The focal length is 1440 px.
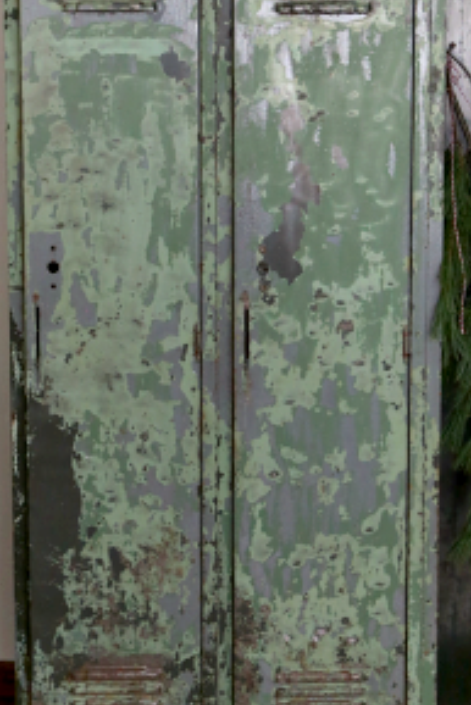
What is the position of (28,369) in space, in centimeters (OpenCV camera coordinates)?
(-39, 3, 274)

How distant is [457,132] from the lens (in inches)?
113

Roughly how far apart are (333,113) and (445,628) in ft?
4.27

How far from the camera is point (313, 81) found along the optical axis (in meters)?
2.58

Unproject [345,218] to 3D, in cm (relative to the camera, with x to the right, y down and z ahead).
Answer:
(20, -25, 263)

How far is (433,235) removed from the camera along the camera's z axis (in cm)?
264

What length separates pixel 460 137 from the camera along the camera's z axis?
2.86m

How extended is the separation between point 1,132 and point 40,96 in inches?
24.2

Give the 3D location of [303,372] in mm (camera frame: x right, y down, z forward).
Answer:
(127, 35, 2705)

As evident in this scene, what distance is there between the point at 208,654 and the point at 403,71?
117 cm

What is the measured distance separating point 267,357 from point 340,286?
0.63ft

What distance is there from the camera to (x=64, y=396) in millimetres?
2742

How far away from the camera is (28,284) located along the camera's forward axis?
107 inches

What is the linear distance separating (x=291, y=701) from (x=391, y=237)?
910mm

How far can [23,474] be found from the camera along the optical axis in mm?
2792

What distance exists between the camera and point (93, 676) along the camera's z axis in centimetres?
286

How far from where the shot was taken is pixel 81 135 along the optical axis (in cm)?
262

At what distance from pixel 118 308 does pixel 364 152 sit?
0.54 metres
